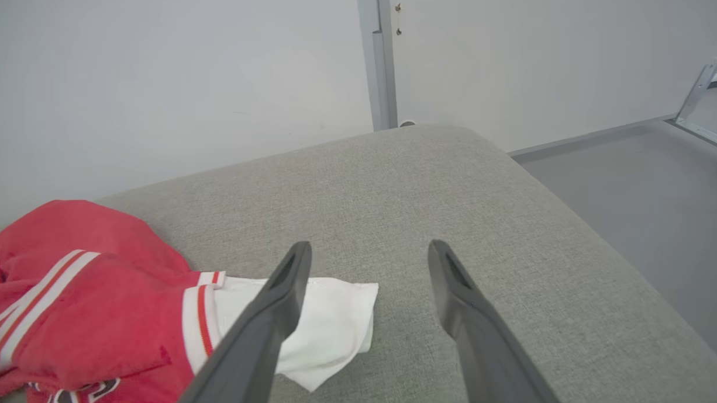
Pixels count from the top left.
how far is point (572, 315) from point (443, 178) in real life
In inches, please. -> Best guess: 6.5 in.
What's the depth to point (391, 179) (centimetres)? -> About 31.4 cm.
